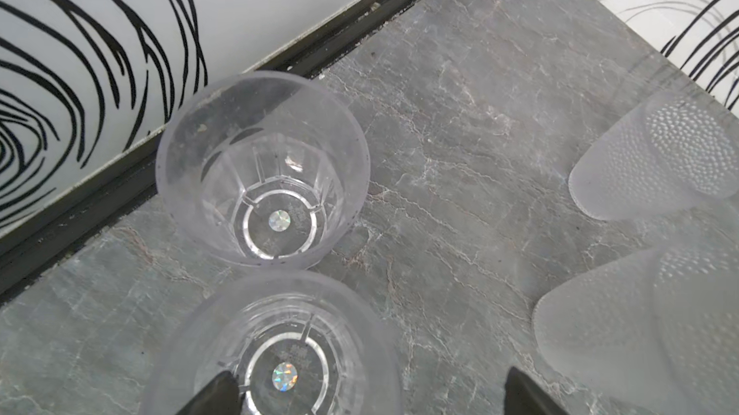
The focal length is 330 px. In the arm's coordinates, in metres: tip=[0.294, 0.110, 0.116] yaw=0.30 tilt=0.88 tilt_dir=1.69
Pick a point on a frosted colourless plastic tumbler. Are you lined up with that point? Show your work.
Frosted colourless plastic tumbler: pixel (660, 163)
Going straight down, the gripper lands at: (328, 364)
Gap right in the image ≈ 0.192 m
Gap up in the image ≈ 0.105 m
Image right, in the arm's axes = (cos(yaw), sin(yaw)) = (cos(0.30), sin(0.30)) = (0.955, 0.296)
Image up, in the arm's axes = (-sin(yaw), cos(yaw)) = (-0.296, 0.955)
Move = gap right · image right + gap up · image up = 0.192 · (0.955, 0.296) + 0.105 · (-0.296, 0.955) = (0.152, 0.157) m
Target = tip + move = (0.294, 0.110) + (0.152, 0.157) = (0.446, 0.267) m
Length of the move = √(0.152² + 0.157²) = 0.219 m
Lined up (within 0.02 m)? 0.219 ≥ 0.02, so no
